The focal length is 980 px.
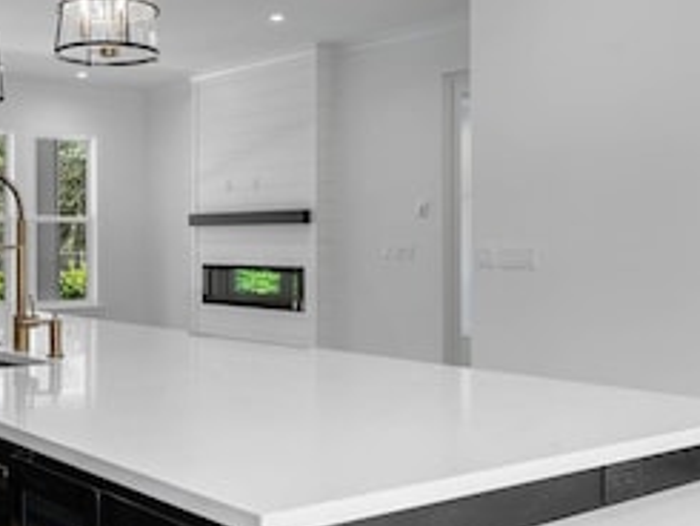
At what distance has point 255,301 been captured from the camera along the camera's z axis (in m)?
9.11

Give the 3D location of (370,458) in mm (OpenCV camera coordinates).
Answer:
(23, 305, 1588)

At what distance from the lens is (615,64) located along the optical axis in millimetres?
4758

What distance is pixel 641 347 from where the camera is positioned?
4.71 m

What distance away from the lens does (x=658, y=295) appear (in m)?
4.64

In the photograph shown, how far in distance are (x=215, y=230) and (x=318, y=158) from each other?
153cm

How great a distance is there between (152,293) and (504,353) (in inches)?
238

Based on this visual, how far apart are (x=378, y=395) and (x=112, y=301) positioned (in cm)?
843

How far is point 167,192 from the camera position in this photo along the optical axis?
10285 millimetres

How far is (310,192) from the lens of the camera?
28.1 feet

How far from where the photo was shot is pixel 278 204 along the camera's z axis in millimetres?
8892

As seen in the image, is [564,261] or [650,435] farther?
[564,261]

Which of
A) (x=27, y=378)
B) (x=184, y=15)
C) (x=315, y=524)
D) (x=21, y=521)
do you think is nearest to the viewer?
(x=315, y=524)

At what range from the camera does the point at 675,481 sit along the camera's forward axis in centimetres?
203

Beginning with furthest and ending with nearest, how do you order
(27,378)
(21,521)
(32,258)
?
(32,258) > (27,378) > (21,521)

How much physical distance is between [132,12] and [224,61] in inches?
236

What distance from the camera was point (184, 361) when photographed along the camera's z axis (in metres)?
2.70

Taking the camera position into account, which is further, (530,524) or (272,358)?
(272,358)

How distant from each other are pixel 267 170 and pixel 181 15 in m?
2.20

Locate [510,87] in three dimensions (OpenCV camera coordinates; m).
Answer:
(0.76, -0.88, 5.15)

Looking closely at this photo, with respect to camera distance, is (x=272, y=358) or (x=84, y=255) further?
(x=84, y=255)

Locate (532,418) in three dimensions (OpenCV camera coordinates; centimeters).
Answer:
(33, 29, 200)

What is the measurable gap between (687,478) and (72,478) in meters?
1.18
